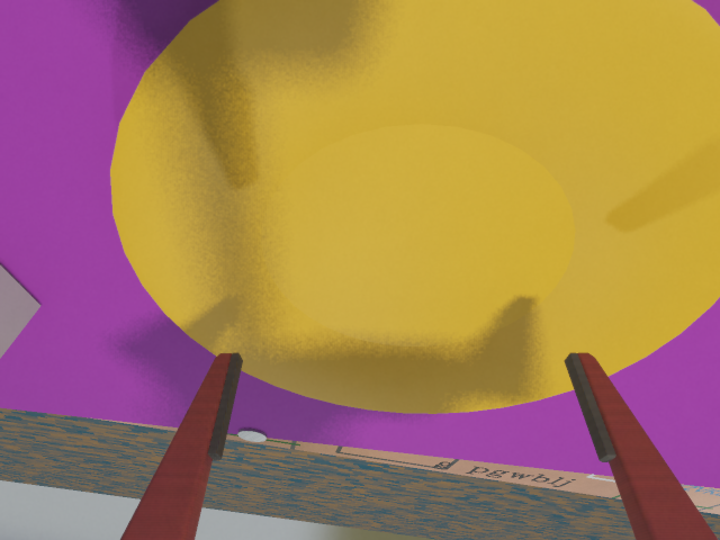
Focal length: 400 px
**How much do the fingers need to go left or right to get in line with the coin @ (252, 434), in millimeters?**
84 millimeters to the left

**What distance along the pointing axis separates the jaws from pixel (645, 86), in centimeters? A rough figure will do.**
about 2 centimeters

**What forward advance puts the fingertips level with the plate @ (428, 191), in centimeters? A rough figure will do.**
about 3 centimeters

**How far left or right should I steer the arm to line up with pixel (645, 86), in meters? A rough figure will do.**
0.04 meters to the right

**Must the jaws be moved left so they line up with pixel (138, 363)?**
yes

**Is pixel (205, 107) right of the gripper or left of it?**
left

